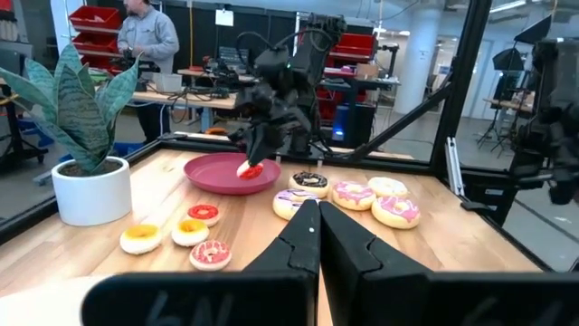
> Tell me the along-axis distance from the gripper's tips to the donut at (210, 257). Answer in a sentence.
Along where the gripper points, the separation between its tips and the donut at (210, 257) is 7.7 in.
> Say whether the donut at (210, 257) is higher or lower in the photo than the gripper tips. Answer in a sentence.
The donut at (210, 257) is lower in the photo.
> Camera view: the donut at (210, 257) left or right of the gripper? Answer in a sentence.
Relative to the gripper, the donut at (210, 257) is on the left.
